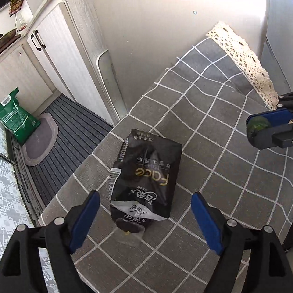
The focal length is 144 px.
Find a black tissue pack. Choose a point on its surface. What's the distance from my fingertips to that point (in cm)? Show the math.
Where the fingertips would meet: pixel (144, 192), depth: about 13.1 cm
Black tissue pack: pixel (148, 173), depth: about 11.7 cm
Ahead = object depth - fingertip depth = 11.7 - 13.1 = -1.4 cm
Right of the fingertips: about 0.3 cm
Down from the fingertips: about -2.0 cm
Distance = sqrt(ahead^2 + right^2 + down^2) = sqrt((-1.4)^2 + 0.3^2 + (-2.0)^2) = 2.5 cm
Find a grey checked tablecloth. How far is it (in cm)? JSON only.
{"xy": [215, 130], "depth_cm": 15.7}
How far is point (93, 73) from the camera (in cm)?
41.5
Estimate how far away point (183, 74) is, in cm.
18.5
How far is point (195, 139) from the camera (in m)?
0.157
